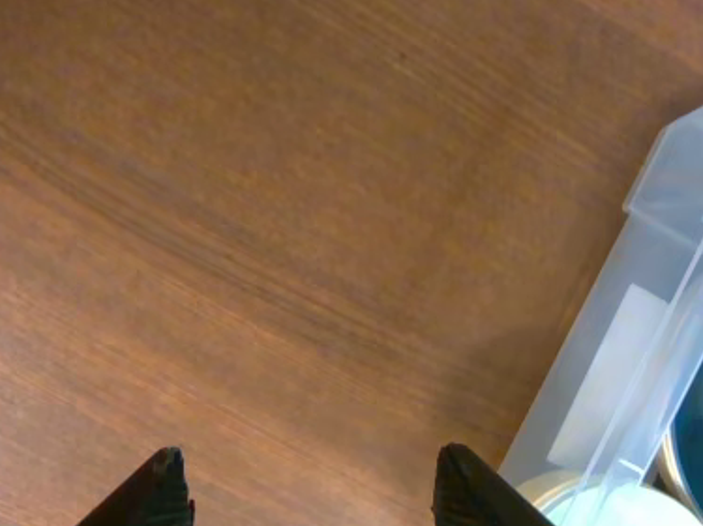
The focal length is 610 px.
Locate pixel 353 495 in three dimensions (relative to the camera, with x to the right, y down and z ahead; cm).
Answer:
(0.1, 14.2, 37.2)

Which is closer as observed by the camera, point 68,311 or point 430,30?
point 68,311

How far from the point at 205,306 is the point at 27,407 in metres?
0.12

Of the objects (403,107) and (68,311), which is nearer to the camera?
(68,311)

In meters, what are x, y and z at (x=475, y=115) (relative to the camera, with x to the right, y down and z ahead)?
(0.077, -0.093, 0.387)

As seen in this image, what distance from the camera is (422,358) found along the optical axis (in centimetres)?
37.9

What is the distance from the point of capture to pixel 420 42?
1.255 feet

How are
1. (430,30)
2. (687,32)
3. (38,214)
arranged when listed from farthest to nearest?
(687,32) > (430,30) > (38,214)

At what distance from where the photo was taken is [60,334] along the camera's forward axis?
0.35 metres

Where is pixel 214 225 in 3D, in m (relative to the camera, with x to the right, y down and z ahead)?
(-0.083, -0.022, 0.362)

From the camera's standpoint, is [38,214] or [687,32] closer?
[38,214]

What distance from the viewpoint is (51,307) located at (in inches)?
13.67

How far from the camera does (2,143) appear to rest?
345 millimetres

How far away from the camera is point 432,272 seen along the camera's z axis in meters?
0.38

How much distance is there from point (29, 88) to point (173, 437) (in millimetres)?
223

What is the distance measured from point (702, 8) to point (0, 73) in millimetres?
446

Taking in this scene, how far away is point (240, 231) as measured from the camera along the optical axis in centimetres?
36.4

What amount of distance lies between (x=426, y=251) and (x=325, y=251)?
6.3cm

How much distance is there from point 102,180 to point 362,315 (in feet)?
0.58

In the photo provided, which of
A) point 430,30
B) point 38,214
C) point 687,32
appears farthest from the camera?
point 687,32

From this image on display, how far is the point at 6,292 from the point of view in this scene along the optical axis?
0.34 metres

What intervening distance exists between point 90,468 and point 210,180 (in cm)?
18.5

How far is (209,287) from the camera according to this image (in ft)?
1.18
